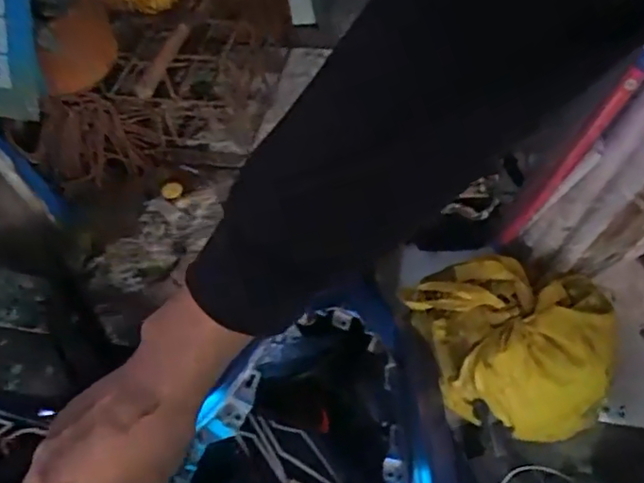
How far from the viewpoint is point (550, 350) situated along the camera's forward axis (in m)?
0.694

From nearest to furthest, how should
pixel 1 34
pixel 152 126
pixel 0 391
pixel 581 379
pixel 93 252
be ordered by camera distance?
pixel 581 379 < pixel 1 34 < pixel 0 391 < pixel 93 252 < pixel 152 126

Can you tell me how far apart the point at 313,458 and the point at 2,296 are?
0.584 meters

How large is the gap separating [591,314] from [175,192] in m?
0.739

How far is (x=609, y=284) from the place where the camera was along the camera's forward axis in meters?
0.864

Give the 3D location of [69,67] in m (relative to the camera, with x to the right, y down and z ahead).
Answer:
(-0.420, -0.289, 0.997)

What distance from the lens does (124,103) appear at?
3.578ft

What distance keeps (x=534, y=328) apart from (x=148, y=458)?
0.530 meters

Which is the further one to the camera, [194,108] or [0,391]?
[194,108]

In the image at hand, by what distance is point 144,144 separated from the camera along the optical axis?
1119 millimetres

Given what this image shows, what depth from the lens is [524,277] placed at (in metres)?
0.723

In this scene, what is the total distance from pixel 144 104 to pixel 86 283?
0.349 meters

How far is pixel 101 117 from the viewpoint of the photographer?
1030 millimetres

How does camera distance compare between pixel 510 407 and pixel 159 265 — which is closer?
pixel 510 407

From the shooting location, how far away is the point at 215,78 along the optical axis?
49.44 inches

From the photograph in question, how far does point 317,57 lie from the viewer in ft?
4.554

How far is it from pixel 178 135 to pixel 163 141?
3.3 cm

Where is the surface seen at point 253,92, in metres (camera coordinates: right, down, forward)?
(-0.144, -0.314, 1.255)

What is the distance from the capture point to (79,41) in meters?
0.947

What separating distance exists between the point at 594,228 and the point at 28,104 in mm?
784

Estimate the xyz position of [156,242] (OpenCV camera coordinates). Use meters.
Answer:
(-0.288, 0.003, 1.033)

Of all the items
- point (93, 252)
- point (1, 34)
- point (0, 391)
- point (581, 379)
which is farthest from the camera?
point (93, 252)

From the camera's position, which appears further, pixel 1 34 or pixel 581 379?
pixel 1 34
